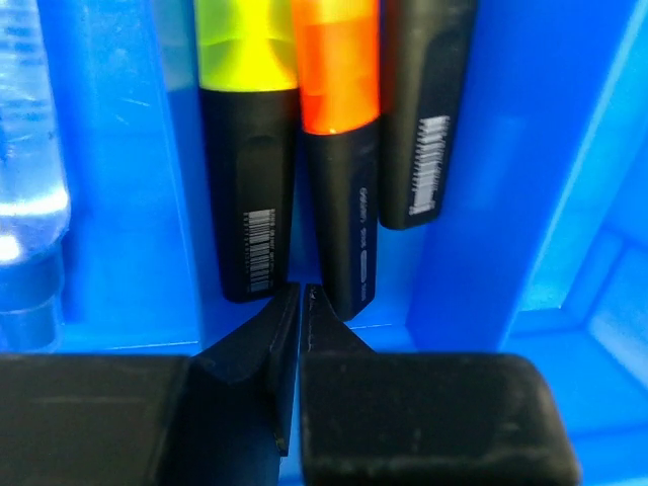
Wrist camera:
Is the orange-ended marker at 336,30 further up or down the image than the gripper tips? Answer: Up.
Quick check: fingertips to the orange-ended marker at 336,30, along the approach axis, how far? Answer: 14 millimeters forward.
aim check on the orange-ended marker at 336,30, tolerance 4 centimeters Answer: No.
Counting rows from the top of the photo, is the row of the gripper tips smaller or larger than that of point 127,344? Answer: Smaller.
